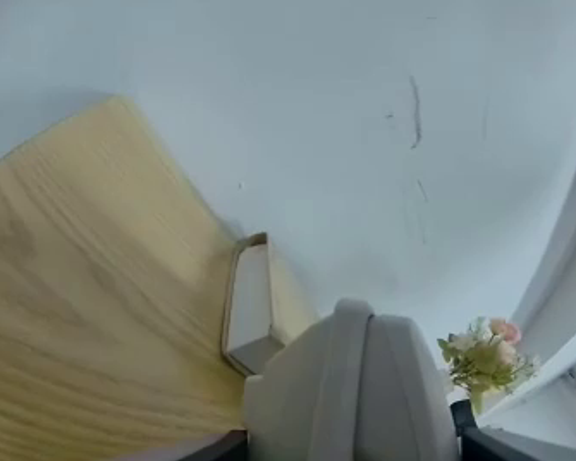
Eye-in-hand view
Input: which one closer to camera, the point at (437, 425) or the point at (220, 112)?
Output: point at (437, 425)
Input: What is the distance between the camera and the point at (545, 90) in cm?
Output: 24.4
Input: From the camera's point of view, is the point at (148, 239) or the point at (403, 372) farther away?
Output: point at (148, 239)
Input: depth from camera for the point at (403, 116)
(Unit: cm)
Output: 27.3
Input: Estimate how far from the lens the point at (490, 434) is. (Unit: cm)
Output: 4.3
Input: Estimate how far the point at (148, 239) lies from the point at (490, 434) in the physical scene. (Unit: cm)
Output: 21.4
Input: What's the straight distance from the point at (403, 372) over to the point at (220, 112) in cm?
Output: 26.5
